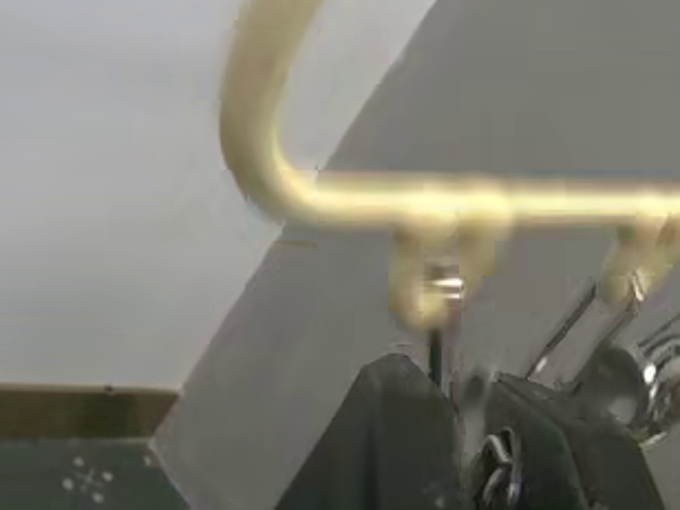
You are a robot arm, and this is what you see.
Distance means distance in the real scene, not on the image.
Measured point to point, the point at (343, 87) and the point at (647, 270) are 33 in apart.
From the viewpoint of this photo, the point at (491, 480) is 3 in away.
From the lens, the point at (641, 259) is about 5 in away.
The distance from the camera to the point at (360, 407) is 3 in.
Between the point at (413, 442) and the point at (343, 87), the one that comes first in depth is the point at (413, 442).
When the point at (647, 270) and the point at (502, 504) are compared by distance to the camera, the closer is the point at (502, 504).
